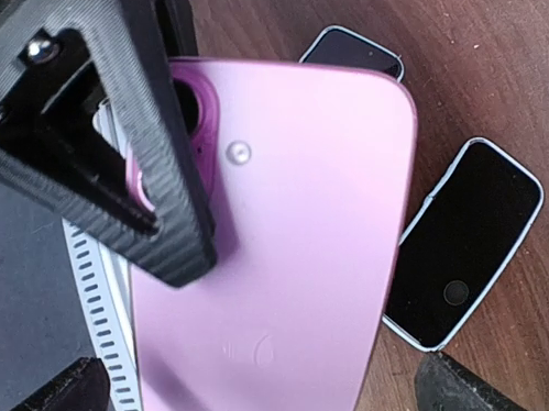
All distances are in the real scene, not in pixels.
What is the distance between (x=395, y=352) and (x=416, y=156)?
146 mm

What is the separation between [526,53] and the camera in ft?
0.83

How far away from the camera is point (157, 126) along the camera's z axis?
7.0cm

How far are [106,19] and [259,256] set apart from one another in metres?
0.06

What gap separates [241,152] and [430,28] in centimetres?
27.6

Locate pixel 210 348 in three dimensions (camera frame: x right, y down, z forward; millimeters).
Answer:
(-17, 39, 95)

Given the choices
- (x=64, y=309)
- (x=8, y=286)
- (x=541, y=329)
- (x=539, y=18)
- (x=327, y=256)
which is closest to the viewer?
(x=327, y=256)

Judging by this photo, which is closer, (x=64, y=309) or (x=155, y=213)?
(x=155, y=213)

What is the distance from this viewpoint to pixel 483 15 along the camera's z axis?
265 millimetres

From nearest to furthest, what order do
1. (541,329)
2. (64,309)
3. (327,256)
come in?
(327,256)
(541,329)
(64,309)

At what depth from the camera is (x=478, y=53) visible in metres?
0.26

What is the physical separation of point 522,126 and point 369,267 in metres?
0.25

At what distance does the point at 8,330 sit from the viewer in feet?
1.10

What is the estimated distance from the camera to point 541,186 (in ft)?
0.79

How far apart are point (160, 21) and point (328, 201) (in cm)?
6.1

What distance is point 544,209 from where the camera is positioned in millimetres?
238

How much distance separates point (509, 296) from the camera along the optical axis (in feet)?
0.78

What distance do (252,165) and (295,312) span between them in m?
0.04

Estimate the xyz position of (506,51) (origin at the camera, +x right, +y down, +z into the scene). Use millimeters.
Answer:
(200, -128, 258)

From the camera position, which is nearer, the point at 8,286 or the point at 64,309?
the point at 64,309

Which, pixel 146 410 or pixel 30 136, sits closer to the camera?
pixel 30 136

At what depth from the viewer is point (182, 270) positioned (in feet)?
0.28

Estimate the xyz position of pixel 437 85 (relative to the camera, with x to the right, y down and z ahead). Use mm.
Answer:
(131, -94, 269)
